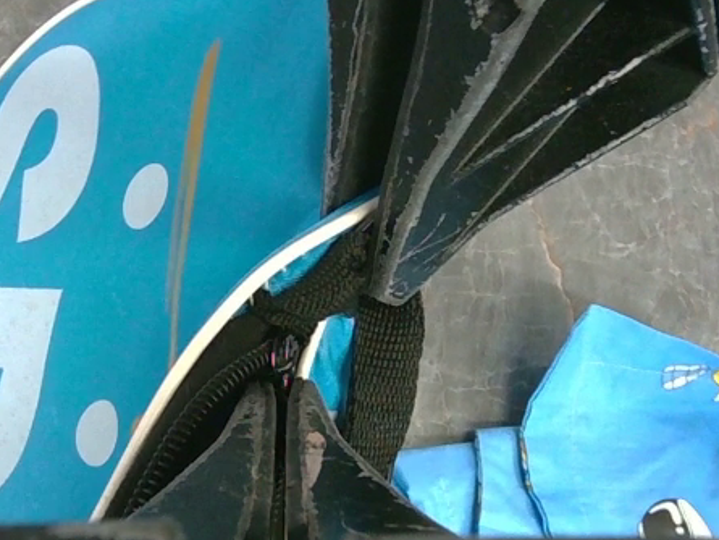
The distance from the camera to the spot at pixel (540, 270) is 36 centimeters.
The depth of the spot at pixel (186, 139) is 20 centimeters.
From the spot at pixel (527, 503) to the spot at pixel (540, 270) it is 12 centimeters.
The camera is separated from the spot at pixel (609, 112) by 15 centimeters.
The z-distance from the camera to the spot at pixel (49, 118) is 23 centimeters.
